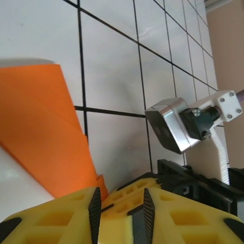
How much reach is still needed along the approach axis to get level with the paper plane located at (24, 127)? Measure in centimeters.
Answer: About 4.9 centimetres.
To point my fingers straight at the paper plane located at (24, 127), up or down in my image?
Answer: Up.
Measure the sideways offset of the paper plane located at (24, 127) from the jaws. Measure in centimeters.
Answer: Left by 6.5 centimetres.
